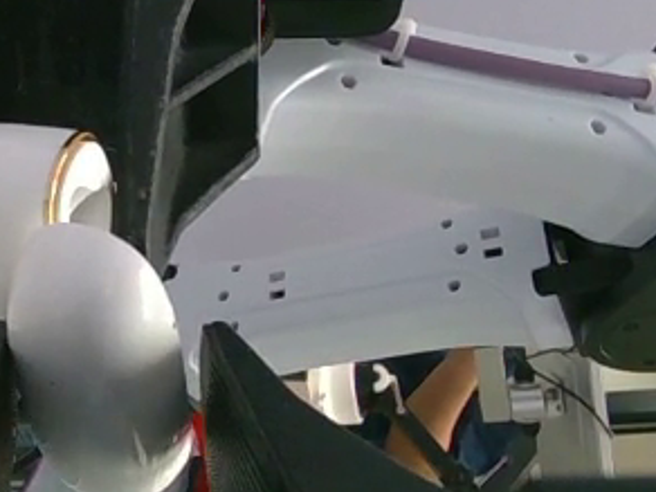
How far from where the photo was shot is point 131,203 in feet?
0.503

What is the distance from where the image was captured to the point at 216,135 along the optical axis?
21.2 cm

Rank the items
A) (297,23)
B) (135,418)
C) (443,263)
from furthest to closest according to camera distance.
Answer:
(443,263) → (297,23) → (135,418)

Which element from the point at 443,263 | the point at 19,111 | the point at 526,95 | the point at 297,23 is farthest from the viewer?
the point at 443,263

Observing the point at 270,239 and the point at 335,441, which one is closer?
the point at 335,441

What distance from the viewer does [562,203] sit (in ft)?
1.309

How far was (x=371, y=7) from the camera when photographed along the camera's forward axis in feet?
1.011

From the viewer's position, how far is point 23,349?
0.398 ft

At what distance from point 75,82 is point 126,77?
2.21 inches

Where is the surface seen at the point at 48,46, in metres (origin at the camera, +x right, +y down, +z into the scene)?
(-0.062, -0.044, 0.205)

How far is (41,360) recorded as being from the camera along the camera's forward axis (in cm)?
12.0

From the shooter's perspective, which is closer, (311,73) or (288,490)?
(288,490)

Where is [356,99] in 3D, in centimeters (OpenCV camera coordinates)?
(0.8, -5.2, 35.0)

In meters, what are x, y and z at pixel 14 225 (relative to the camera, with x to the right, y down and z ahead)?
(-0.043, -0.003, 0.129)

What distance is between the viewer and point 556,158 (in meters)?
0.381

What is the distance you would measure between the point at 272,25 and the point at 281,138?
0.164 feet

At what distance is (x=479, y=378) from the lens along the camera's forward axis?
1118mm

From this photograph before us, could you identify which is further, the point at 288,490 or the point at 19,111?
the point at 19,111

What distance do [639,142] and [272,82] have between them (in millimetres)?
142

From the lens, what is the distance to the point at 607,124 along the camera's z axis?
0.383 metres

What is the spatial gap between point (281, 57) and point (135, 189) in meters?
0.192

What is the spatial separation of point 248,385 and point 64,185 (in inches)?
1.63

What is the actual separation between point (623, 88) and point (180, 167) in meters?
0.249
